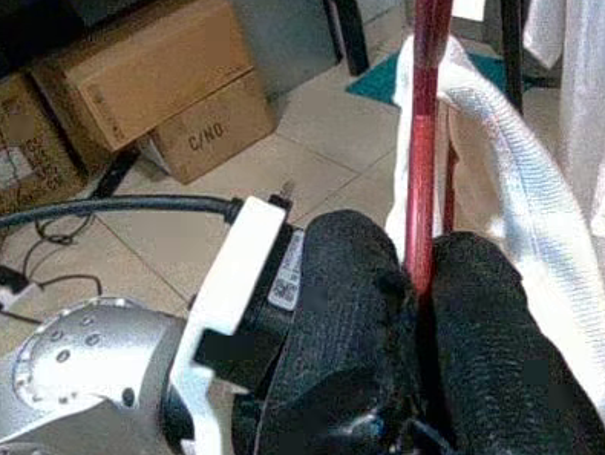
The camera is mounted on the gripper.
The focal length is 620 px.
So how far away from us is the spot at (532, 346) in this picture? No need to be exact.
Close to 0.07 m.
Is the spot at (8, 305) less than 0.9 m away from where the picture was taken? Answer yes or no.
no
I need to know: is the spot at (175, 431) nearer the camera than the spot at (601, 92) is? Answer yes or no.
yes
I want to know how far the spot at (88, 88) is from the camera. No need to be exact.
Somewhere near 1.45 m.
What's the camera depth reading for the spot at (107, 132)? No need to be exact.
About 1.52 m from the camera.
Give the depth of the spot at (599, 11) relative to the camera. No need to be exact.
Around 0.63 m.
